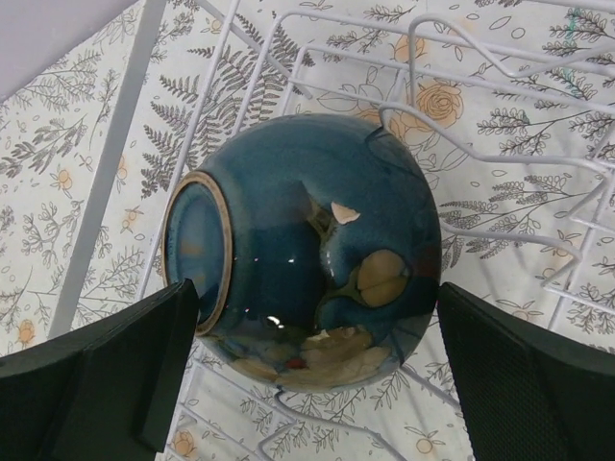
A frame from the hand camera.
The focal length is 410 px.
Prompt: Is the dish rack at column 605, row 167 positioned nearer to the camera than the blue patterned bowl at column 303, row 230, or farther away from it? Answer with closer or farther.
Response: farther

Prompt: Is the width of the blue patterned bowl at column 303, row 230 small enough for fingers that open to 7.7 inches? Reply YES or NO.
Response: YES

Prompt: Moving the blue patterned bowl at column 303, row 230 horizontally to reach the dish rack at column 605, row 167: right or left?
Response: right

